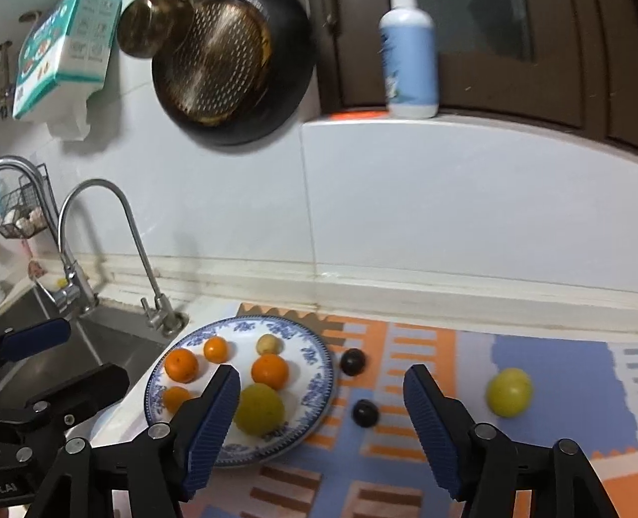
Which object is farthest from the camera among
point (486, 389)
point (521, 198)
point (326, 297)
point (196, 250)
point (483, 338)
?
point (196, 250)

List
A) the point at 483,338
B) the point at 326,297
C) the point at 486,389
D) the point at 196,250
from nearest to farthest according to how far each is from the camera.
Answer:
the point at 486,389, the point at 483,338, the point at 326,297, the point at 196,250

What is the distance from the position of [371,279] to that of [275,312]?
5.40 inches

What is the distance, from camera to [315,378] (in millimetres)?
305

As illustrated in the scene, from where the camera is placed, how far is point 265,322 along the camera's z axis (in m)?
0.394

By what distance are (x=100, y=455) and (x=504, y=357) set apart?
14.84 inches

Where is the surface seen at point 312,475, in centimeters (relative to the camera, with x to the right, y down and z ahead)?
(-0.6, 18.2, 21.6)

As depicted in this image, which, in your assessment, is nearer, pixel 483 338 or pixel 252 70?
pixel 252 70

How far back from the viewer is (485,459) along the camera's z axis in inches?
2.26

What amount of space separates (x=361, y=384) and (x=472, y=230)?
0.711 ft

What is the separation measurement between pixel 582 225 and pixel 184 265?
59.0 cm

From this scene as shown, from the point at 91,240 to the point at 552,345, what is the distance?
33.91 inches

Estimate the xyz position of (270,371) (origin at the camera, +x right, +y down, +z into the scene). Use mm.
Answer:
(-48, 111, 293)

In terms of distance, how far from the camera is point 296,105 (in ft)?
1.037

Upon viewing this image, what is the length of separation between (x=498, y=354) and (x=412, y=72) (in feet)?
1.085

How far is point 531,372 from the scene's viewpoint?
27.5 centimetres

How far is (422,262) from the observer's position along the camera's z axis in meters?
0.372

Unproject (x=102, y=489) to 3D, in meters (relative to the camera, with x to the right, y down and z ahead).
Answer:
(-0.060, 0.061, 0.051)

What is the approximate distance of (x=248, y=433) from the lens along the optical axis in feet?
0.788

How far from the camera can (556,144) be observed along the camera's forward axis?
0.251 m

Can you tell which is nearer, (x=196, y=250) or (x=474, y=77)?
(x=474, y=77)

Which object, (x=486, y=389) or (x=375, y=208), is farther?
(x=375, y=208)

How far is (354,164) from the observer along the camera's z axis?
13.41 inches
